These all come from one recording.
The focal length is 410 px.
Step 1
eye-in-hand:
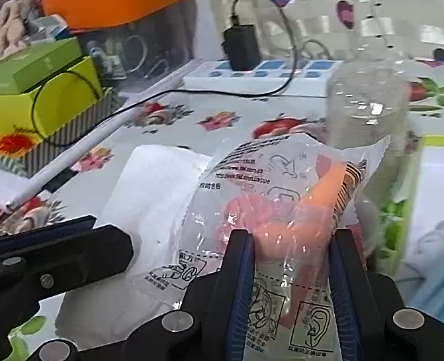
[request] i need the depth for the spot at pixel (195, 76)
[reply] The camera is 66.0 cm from the spot at pixel (195, 76).
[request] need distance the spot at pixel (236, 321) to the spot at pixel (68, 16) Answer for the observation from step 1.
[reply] My estimate is 75.5 cm.
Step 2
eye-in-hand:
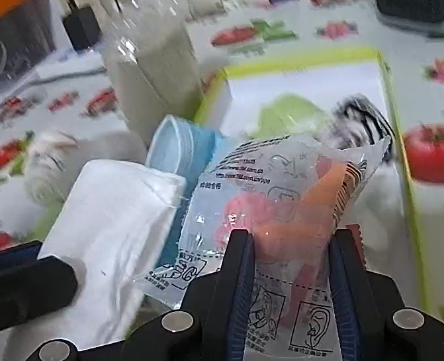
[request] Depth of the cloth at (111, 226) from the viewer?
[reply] Depth: 15.5 cm.
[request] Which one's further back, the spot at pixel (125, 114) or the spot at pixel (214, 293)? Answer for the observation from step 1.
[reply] The spot at pixel (125, 114), it's more distant.
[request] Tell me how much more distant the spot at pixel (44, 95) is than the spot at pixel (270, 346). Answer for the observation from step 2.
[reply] Estimated 47.5 cm.
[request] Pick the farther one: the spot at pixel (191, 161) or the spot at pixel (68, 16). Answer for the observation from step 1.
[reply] The spot at pixel (68, 16) is farther.
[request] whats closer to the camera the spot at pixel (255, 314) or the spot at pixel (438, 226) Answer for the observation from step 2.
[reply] The spot at pixel (255, 314), it seems.
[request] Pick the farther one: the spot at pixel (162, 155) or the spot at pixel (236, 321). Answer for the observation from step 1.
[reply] The spot at pixel (162, 155) is deeper.
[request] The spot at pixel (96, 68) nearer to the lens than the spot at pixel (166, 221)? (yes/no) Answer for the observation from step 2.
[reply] No
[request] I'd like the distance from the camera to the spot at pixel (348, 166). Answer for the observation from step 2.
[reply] Somewhere near 13.0 cm.
